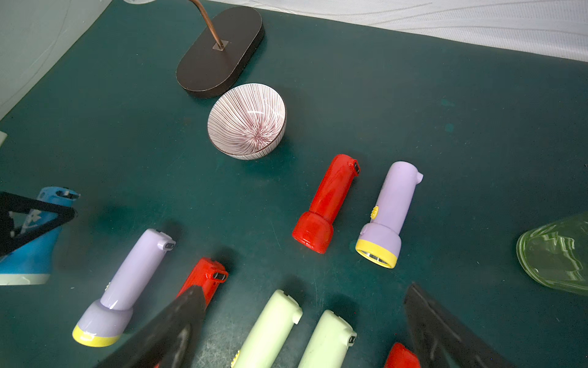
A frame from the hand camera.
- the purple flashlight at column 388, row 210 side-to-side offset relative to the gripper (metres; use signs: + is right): +0.104
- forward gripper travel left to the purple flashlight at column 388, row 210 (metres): 0.146
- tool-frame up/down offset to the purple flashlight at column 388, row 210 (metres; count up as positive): -0.054
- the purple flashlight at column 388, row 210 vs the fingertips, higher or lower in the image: higher
